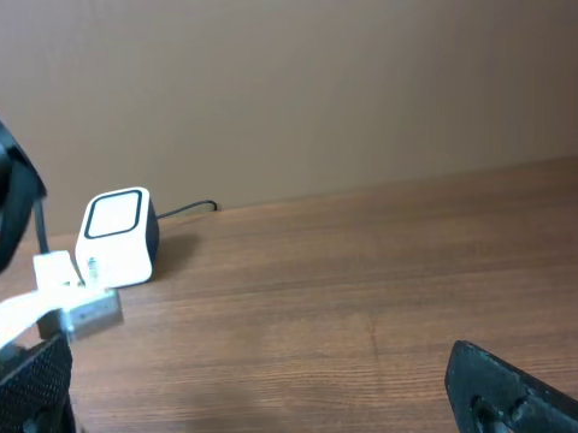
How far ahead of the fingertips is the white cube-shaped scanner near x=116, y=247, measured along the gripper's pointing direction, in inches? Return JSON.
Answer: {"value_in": 13.3}
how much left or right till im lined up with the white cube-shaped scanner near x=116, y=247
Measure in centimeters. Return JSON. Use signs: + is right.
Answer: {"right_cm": -17.4}
